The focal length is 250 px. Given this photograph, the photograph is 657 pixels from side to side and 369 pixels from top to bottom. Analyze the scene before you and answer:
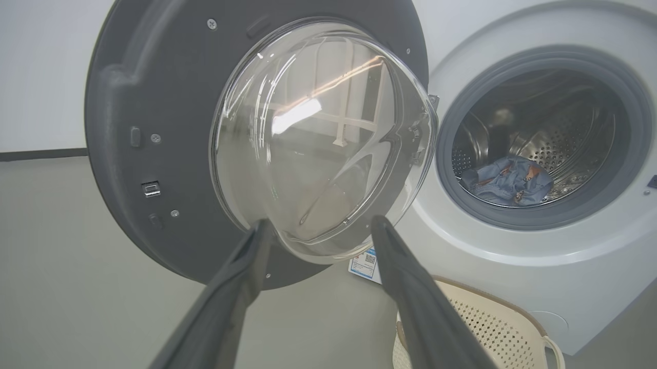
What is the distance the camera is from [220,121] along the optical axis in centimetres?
22.7

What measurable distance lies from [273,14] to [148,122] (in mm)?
141

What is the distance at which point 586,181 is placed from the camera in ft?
1.467

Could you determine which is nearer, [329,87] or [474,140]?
[329,87]

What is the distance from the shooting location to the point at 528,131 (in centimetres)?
67.9

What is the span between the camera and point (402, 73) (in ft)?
0.940

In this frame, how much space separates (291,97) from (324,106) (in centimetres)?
3.7

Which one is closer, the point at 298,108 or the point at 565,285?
the point at 298,108

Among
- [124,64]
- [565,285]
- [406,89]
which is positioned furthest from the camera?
[565,285]

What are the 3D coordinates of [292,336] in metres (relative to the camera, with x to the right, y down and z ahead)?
(-0.078, 0.340, 0.527)

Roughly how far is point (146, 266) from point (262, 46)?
702 mm

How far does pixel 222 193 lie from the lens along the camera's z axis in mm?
253

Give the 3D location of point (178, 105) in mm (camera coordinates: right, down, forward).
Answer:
(-125, -61, 204)

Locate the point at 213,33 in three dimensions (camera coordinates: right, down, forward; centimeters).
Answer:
(-9.4, -11.8, 19.8)

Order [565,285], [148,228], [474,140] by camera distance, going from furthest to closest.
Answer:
[474,140] → [565,285] → [148,228]

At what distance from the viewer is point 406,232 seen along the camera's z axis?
570 mm

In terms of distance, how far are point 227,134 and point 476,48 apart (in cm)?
41.3

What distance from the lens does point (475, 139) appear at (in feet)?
2.361

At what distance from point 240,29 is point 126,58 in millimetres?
90

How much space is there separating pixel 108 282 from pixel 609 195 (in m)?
1.072

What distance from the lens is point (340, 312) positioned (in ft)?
1.939

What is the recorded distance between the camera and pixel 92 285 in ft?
1.902

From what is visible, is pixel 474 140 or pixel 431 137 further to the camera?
pixel 474 140
